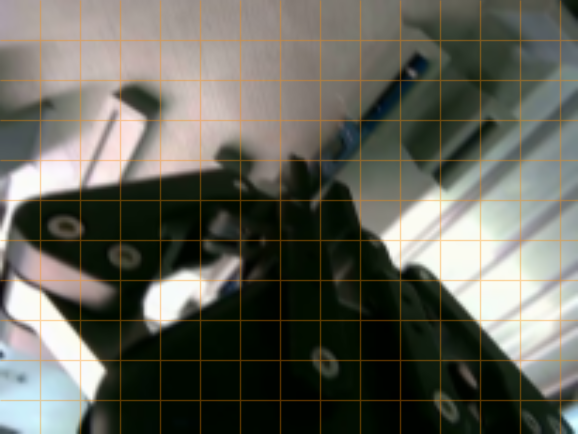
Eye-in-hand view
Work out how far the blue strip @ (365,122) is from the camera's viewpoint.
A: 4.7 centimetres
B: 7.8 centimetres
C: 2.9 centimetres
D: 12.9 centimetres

D

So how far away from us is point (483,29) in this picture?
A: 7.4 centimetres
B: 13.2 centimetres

B

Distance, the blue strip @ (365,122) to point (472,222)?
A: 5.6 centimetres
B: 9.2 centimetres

B

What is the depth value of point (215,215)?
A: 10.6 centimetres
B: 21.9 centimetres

A

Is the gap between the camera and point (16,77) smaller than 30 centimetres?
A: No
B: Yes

B

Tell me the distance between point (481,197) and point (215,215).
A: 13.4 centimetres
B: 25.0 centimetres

A

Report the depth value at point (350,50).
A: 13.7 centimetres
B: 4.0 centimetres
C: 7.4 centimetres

A

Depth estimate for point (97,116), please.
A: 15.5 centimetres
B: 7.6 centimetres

A

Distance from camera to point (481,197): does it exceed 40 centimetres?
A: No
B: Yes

A

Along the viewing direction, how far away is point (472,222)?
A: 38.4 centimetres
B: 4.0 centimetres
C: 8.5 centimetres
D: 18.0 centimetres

D

